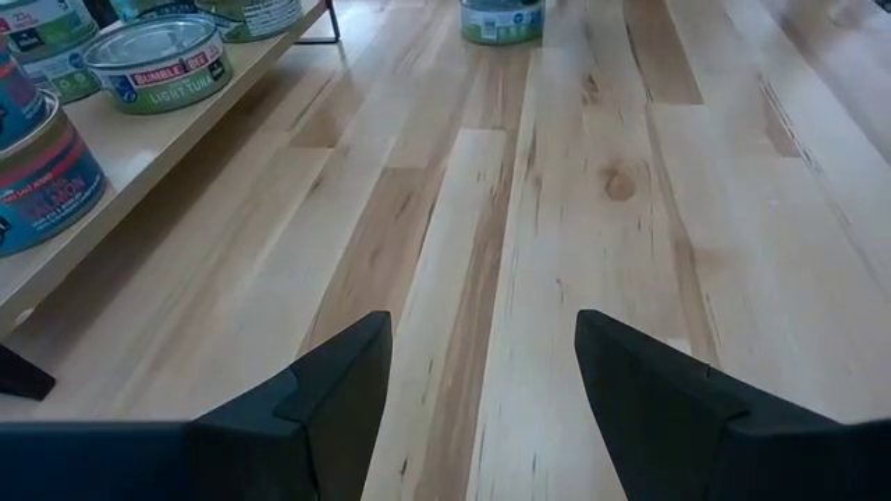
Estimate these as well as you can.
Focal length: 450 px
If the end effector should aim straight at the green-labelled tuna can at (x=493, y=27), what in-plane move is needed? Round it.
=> 3 centimetres right and 11 centimetres up should do it.
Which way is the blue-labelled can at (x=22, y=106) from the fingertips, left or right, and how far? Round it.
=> Roughly 20 centimetres left for the blue-labelled can at (x=22, y=106).
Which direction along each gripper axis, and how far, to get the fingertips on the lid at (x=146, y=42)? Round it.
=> 21 centimetres left, 9 centimetres up and 23 centimetres forward in the hand's frame.
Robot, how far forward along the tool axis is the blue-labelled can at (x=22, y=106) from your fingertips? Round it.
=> That'd be 11 centimetres.
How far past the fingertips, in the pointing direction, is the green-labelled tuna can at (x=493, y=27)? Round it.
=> Still 38 centimetres.
